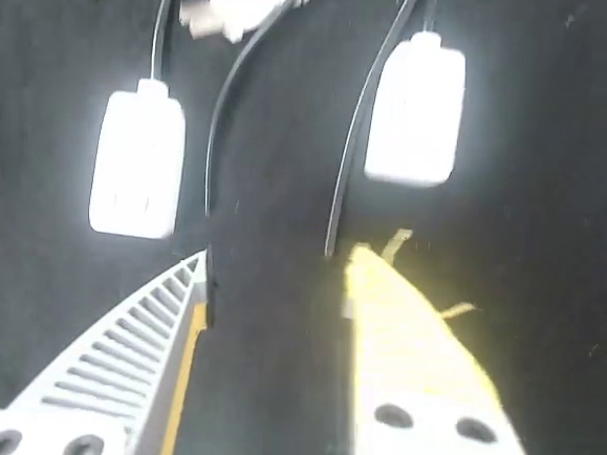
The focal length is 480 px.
### Work out how long the plug at pixel x=141, y=145 is. Use mm.
62

### Before the grasp: does the plug at pixel x=141, y=145 fit within a 10 mm grip aperture?
no

